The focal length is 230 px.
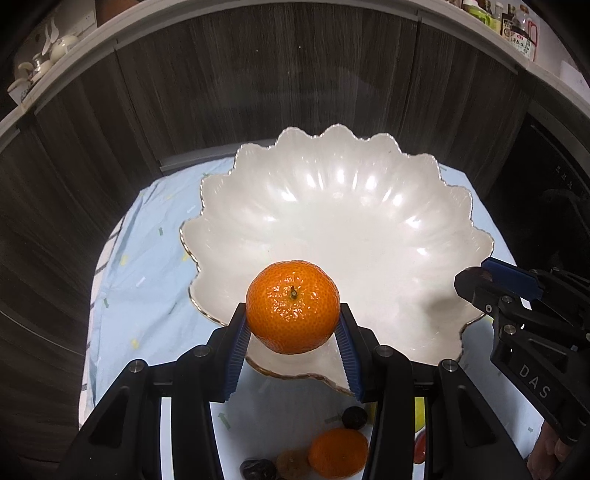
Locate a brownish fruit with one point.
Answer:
[292, 463]

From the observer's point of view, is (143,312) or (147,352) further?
(143,312)

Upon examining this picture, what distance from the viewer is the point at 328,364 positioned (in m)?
0.142

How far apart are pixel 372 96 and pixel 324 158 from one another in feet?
0.878

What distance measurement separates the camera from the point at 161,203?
0.932 ft

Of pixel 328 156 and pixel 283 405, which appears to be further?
pixel 328 156

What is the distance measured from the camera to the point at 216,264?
18.3 centimetres

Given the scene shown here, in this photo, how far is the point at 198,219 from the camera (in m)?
0.188

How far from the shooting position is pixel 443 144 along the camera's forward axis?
18.00 inches

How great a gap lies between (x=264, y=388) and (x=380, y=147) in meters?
0.292

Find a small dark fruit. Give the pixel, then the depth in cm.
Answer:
(354,417), 13.7 cm

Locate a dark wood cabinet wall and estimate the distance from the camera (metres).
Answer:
(258, 81), 0.340 metres

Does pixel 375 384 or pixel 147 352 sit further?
pixel 147 352

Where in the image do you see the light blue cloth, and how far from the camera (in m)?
(147, 277), 0.218 m

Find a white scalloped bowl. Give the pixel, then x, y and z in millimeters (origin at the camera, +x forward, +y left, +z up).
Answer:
(332,206), at (265, -48, 53)

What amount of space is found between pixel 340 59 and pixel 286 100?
0.141m

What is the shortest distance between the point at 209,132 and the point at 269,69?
189 mm

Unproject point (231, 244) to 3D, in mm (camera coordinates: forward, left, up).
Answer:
(212, 58, 7)

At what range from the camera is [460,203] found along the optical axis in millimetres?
192

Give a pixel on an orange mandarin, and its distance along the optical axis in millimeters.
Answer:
(292,311), 92 millimeters

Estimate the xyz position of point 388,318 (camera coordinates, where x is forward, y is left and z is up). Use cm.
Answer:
(18.6, -8.7, -6.1)

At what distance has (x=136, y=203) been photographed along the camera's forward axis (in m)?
0.287

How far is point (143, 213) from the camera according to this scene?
10.79 inches
